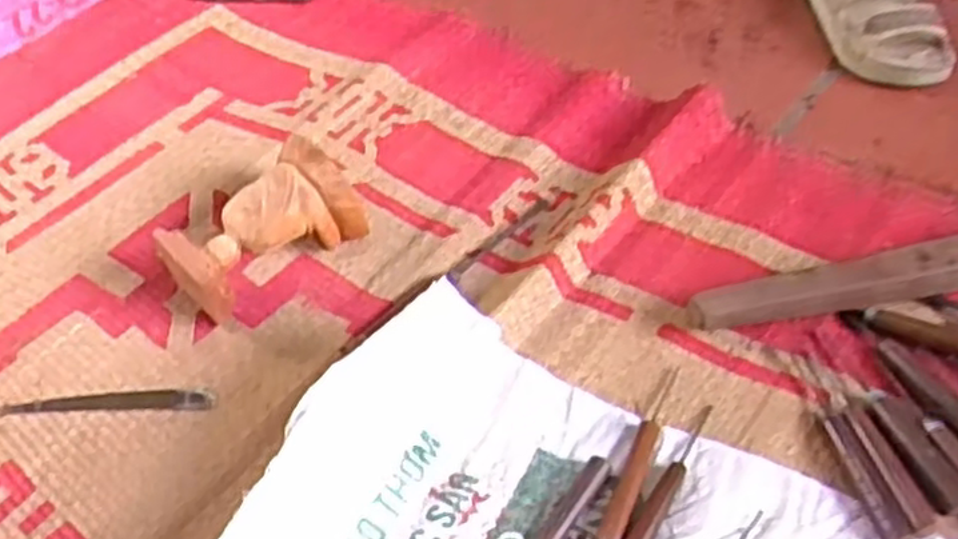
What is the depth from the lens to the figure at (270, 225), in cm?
84.7
